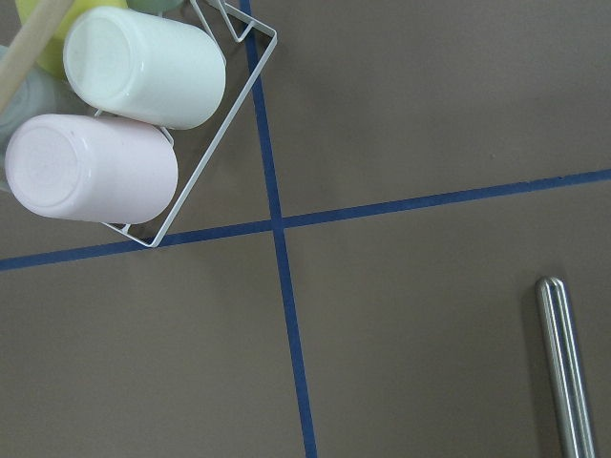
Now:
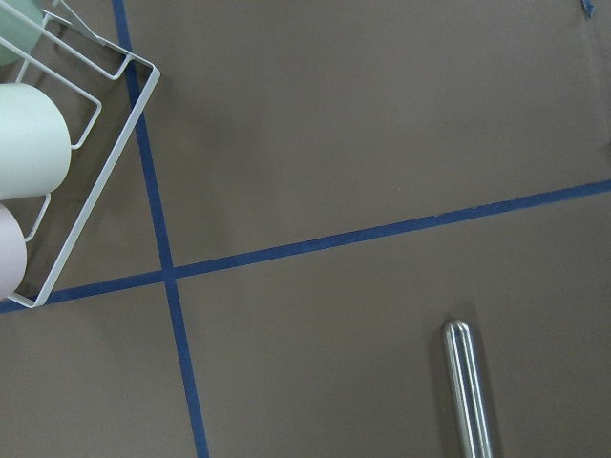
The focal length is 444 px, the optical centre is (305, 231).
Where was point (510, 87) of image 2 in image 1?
[595, 69]
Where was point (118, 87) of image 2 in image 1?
[239, 51]
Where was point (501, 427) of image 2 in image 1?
[589, 384]
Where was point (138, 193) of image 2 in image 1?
[252, 147]
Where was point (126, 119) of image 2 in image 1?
[247, 78]
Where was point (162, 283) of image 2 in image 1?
[271, 232]
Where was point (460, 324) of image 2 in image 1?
[555, 280]
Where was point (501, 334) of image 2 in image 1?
[589, 295]
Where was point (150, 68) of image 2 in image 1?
[269, 34]
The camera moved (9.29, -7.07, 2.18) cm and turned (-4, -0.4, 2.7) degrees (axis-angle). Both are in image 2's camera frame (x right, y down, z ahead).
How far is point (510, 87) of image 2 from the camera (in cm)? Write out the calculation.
Match in image 1: (595, 69)
Lens distortion: small
Corrected for the turn = (595, 69) rotated by (4, 0.4, -2.7) degrees = (599, 18)
Disparity in x = 599 - 510 = 89 px
Pixels from centre = 599 - 305 = 294 px
Depth = (focal length * move right - pixels from centre * move ahead) / disparity = (444 * 9.29 - 294 * 2.18) / 89 = (4124.76 - 640.92) / 89 = 3483.84 / 89 = 39.1 cm
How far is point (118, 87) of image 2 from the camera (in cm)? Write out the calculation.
Match in image 1: (239, 51)
Lens distortion: small
Corrected for the turn = (239, 51) rotated by (4, 0.4, -2.7) degrees = (231, 17)
Disparity in x = 231 - 118 = 113 px
Pixels from centre = 231 - 305 = -74 px
Depth = (focal length * move right - pixels from centre * move ahead) / disparity = (444 * 9.29 - (-74) * 2.18) / 113 = (4124.76 - (-161.32)) / 113 = 4286.08 / 113 = 37.9 cm
